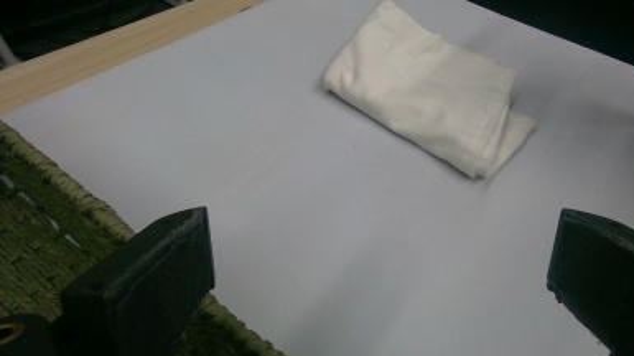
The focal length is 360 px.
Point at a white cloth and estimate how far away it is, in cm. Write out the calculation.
Position in the image: (430, 88)
Edges: (351, 41), (522, 141)
Size in the image = √((522 − 351)² + (141 − 41)²) = 198 px
Actual size ≈ 19.9 cm
Depth = focal length × actual size / size in the image = 360 × 19.9 / 198 = 36.2 cm
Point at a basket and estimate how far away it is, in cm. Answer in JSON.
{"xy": [37, 241], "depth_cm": 22.7}
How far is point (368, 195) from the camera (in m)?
0.294
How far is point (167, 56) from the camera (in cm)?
37.6
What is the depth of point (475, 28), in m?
0.501
